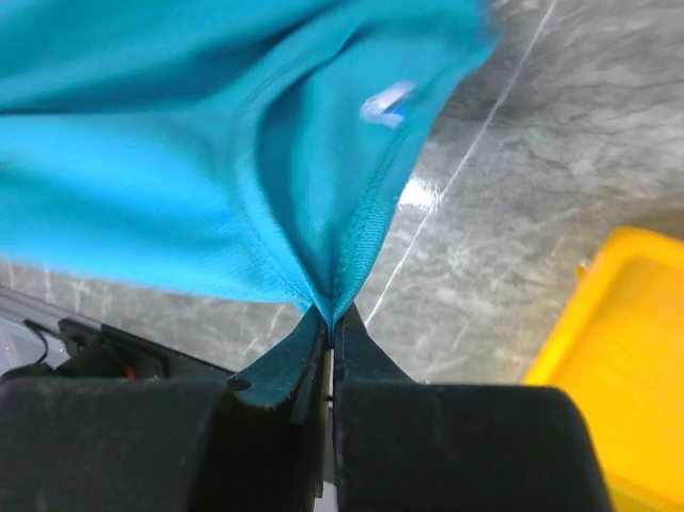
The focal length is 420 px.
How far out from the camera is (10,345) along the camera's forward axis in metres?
0.733

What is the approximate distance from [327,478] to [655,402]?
356 millimetres

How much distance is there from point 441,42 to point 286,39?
0.092 meters

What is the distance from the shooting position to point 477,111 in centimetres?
28.5

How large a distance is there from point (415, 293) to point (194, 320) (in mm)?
280

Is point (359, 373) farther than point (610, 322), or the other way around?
point (610, 322)

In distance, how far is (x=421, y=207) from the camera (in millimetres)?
330

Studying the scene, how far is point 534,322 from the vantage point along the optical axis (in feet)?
1.079

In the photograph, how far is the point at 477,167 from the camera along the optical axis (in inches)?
11.79

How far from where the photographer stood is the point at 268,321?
17.77 inches

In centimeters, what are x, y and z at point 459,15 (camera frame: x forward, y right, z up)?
(25.1, 7.2, 14.6)

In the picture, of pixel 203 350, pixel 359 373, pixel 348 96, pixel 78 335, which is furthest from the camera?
pixel 78 335

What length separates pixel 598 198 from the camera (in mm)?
276

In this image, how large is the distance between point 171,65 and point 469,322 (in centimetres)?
28.7

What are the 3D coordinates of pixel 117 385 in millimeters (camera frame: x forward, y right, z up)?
(34, -18, -11)

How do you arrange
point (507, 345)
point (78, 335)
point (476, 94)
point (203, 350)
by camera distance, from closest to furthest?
point (476, 94) < point (507, 345) < point (203, 350) < point (78, 335)

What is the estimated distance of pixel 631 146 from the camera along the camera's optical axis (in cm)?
25.7

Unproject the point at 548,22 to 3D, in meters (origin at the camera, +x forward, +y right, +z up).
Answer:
(0.249, 0.125, 0.141)

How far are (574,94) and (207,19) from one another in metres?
0.227

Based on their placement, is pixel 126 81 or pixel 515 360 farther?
pixel 515 360

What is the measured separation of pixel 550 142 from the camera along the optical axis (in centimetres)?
27.4

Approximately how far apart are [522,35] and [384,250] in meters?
0.184

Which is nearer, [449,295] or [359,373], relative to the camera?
[359,373]
